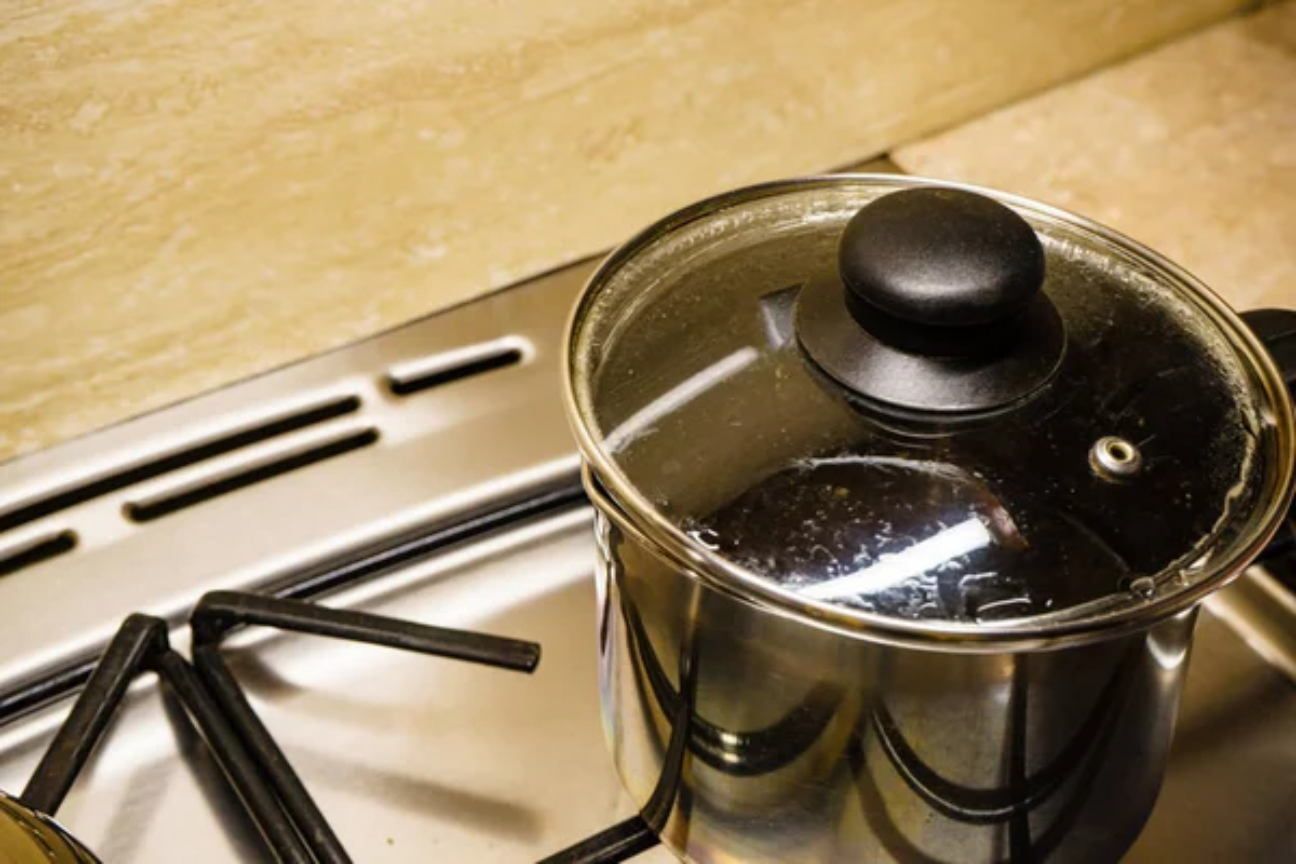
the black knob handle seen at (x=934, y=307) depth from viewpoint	43 cm
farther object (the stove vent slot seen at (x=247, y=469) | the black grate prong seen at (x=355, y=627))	the stove vent slot
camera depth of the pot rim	40 cm
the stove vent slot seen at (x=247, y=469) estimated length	8 cm
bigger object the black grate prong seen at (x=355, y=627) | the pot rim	the pot rim
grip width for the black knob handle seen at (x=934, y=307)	6 cm
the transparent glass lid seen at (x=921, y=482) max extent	17 cm
